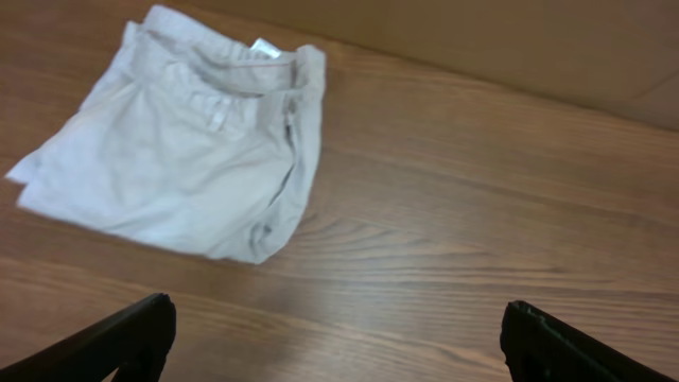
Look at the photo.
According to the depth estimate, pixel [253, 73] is 38.9 centimetres from the camera.
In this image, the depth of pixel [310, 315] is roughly 39.1 centimetres.
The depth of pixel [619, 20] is 38.5 centimetres.
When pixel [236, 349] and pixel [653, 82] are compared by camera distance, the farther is pixel [653, 82].
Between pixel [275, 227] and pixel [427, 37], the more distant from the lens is pixel [427, 37].
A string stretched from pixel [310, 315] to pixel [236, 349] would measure 8.7 centimetres.
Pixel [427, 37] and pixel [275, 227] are 31.9 centimetres apart.
